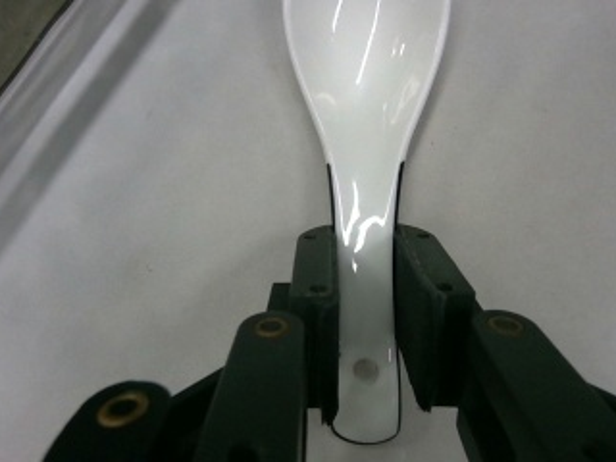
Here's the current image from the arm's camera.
In this image, the depth of the spot at (362,128) is roughly 9.1cm.
Measured from the camera, the closer of the spot at (293,231) and the spot at (434,380) is the spot at (434,380).
Looking through the camera, the spot at (60,54) is about 12.2cm away.
A string stretched from the spot at (293,231) to the spot at (174,85) would measure 5.4cm.
The distance between the lens and the spot at (295,210) is 11.5cm.
The camera's distance to the spot at (593,372) comes out to 10.7cm.
From the viewpoint of this photo, the spot at (174,85) is 12.0cm away.
